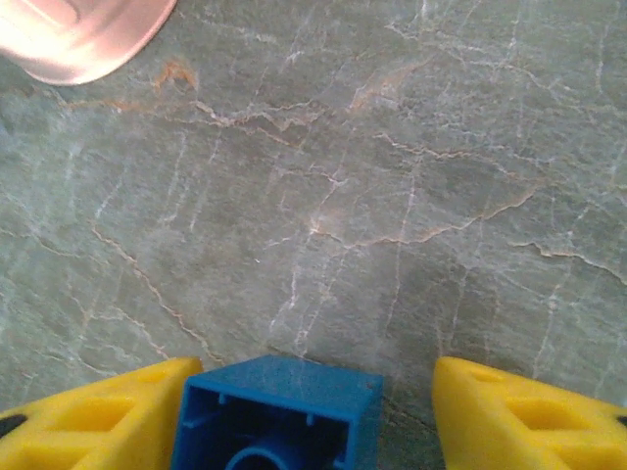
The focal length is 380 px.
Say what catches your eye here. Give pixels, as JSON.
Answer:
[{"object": "blue brick", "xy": [279, 422]}]

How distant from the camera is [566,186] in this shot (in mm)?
96

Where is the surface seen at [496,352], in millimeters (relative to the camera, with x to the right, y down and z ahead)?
(44, 30, 94)

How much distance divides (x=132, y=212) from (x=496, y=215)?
115 millimetres

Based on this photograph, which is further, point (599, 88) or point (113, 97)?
point (113, 97)

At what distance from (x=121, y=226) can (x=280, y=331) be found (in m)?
0.07

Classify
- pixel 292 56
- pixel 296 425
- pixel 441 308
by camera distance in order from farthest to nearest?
pixel 292 56
pixel 441 308
pixel 296 425

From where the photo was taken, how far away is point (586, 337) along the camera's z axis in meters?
0.09

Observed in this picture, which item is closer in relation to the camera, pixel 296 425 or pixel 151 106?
pixel 296 425

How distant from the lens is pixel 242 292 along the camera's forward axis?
115 millimetres

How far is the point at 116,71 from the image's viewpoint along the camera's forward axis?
0.15m

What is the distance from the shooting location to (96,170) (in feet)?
0.46

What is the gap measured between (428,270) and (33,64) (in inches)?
6.26

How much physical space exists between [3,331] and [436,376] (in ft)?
0.49

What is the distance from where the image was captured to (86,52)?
0.451 feet

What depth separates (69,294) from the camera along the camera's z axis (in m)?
0.13

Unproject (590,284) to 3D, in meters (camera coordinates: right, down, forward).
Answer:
(0.065, 0.013, 0.091)

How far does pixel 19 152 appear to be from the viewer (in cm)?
15.2
